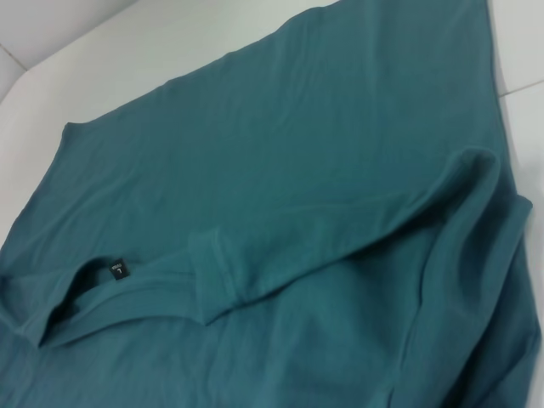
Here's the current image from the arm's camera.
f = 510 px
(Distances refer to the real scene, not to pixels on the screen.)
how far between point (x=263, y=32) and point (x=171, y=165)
19.4 centimetres

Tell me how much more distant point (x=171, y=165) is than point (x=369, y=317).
23.1 centimetres

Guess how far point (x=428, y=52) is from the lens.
38.1 centimetres

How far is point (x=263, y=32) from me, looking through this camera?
57.4 centimetres

